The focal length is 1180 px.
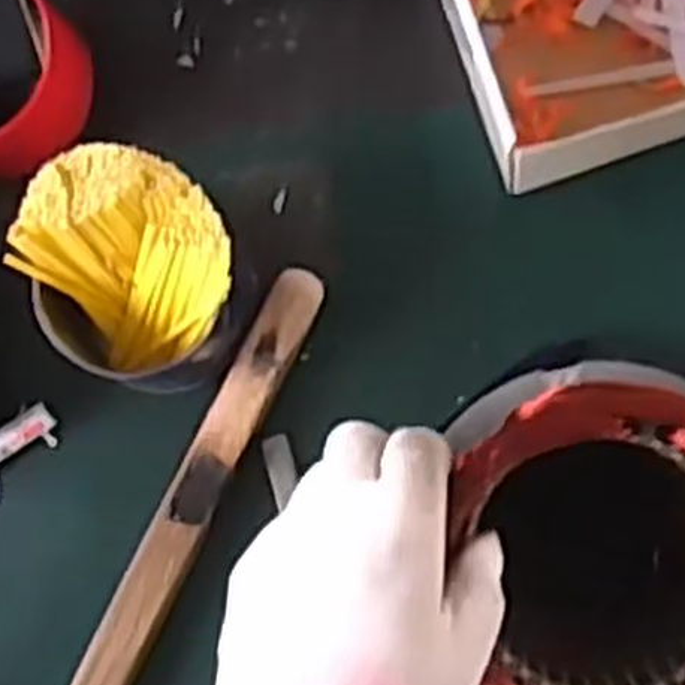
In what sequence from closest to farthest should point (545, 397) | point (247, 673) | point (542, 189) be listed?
point (247, 673), point (545, 397), point (542, 189)

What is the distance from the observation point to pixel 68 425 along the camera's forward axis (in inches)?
25.50

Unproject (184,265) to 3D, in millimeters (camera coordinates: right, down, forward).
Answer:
(-76, -37, 568)

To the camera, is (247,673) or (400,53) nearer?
(247,673)

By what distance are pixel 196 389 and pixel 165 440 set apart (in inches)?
1.26

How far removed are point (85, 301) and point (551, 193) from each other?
9.66 inches

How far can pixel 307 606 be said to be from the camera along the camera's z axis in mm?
405

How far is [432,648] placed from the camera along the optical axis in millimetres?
397

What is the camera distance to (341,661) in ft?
1.27

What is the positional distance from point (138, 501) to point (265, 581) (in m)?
0.22

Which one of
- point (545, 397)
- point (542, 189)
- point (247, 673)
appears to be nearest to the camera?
point (247, 673)

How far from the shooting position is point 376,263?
2.071ft

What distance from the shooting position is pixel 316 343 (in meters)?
0.63

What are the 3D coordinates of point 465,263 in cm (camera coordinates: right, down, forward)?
(6.4, -4.1, 62.3)

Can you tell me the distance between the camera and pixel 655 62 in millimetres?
619

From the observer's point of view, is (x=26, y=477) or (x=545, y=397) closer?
(x=545, y=397)

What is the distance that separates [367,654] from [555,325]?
0.909ft

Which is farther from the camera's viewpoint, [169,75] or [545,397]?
[169,75]

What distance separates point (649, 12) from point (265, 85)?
8.14 inches

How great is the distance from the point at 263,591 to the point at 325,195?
284mm

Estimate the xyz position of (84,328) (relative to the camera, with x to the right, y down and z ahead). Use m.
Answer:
(-0.136, -0.008, 0.618)

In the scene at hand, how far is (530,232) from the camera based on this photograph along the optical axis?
61.8cm

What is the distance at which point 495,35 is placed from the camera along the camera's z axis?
25.14 inches
